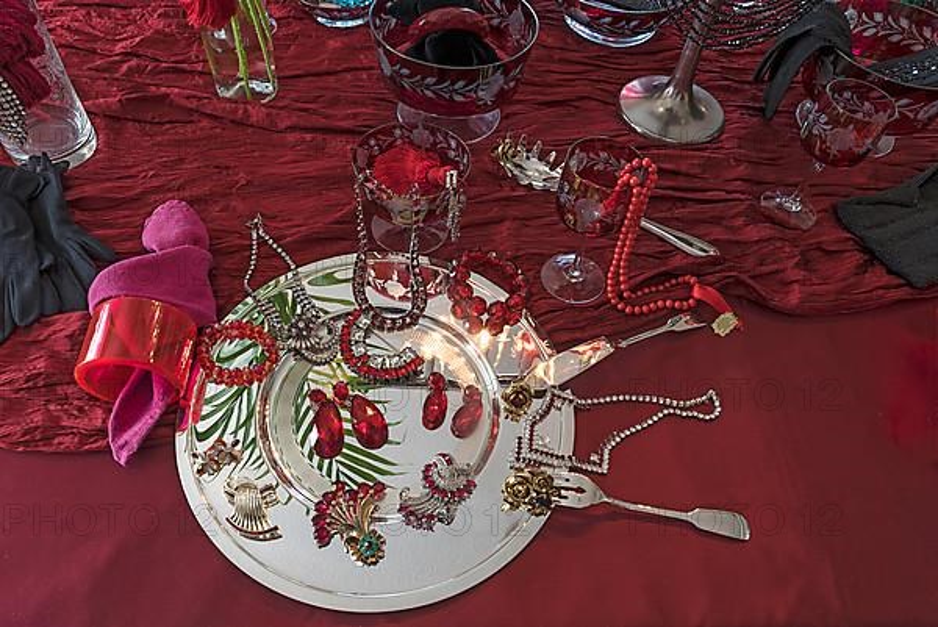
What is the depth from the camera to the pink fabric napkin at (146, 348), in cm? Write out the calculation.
Edges: (202, 221), (107, 440)
Physical span parallel to the image plane ≈ 18.6 cm
Span in pixels = √((202 − 107)² + (440 − 221)²) = 239 px
Focal length ≈ 810 px
Distance from the camera = focal length × physical span ÷ span in pixels = 810 × 18.6 ÷ 239 = 63.0 cm
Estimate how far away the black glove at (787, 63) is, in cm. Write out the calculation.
Edges: (762, 98), (850, 24)
Physical span parallel to the image plane ≈ 11.7 cm
Span in pixels = √((850 − 762)² + (98 − 24)²) = 115 px
Distance from the camera = focal length × physical span ÷ span in pixels = 810 × 11.7 ÷ 115 = 82.4 cm
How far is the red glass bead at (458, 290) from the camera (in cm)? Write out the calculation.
Edges: (446, 292), (474, 290)
Physical span parallel to the image plane ≈ 2.4 cm
Span in pixels = √((474 − 446)² + (292 − 290)²) = 28 px
Distance from the camera = focal length × physical span ÷ span in pixels = 810 × 2.4 ÷ 28 = 69.4 cm
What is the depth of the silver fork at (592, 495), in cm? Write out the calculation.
Edges: (556, 487), (748, 524)
Physical span parallel to the image plane ≈ 14.3 cm
Span in pixels = √((748 − 556)² + (524 − 487)²) = 196 px
Distance from the camera = focal length × physical span ÷ span in pixels = 810 × 14.3 ÷ 196 = 59.1 cm
